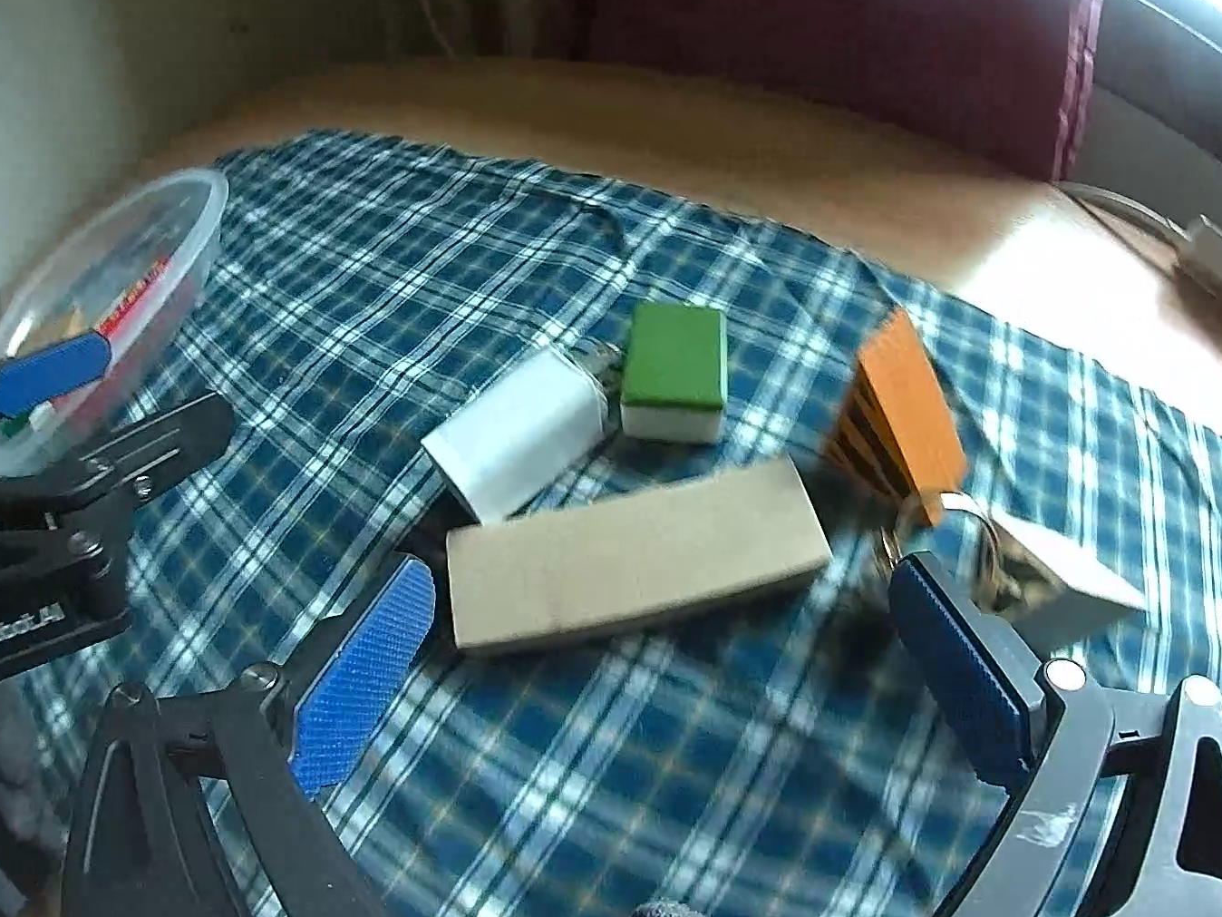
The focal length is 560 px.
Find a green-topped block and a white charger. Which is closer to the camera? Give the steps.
Green-topped block: at (674, 370), depth ~ 15.7 cm
White charger: at (518, 434), depth ~ 13.0 cm
Depths: 13.0 < 15.7
Answer: white charger
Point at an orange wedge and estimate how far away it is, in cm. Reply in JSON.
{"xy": [907, 411], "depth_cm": 14.0}
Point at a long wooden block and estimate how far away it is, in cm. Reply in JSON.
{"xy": [635, 556], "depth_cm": 12.5}
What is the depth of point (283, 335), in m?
0.19
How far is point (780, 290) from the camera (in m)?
0.21
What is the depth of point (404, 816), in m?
0.09
